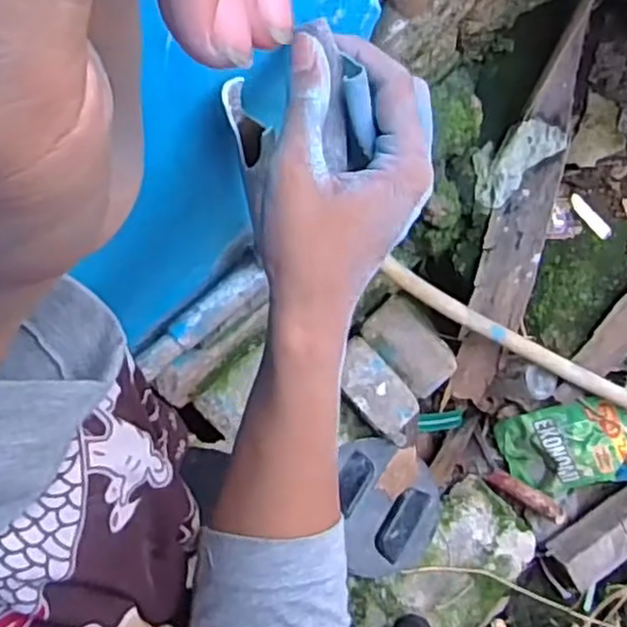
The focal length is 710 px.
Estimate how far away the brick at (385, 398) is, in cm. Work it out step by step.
Edge pixels: (345, 354), (416, 430)
Physical size: about 10.9 cm
Size in pixels = sqrt((416 - 345)^2 + (430 - 354)^2) = 104 px
Depth = focal length * physical size / size in pixels = 710 * 10.9 / 104 = 74.4 cm
